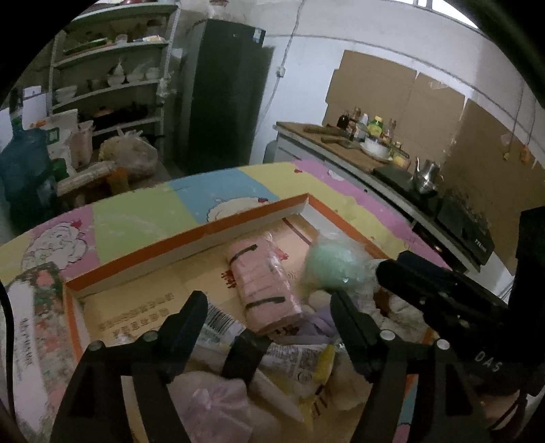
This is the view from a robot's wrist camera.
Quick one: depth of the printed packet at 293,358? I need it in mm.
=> approximately 114 mm
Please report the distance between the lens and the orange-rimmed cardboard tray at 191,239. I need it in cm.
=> approximately 18.3 cm
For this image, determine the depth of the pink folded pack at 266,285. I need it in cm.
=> approximately 16.5 cm
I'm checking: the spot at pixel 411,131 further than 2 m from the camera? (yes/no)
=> no
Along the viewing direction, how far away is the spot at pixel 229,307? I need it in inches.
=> approximately 6.5 in
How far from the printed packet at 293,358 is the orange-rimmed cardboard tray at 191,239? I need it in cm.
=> approximately 13.3 cm
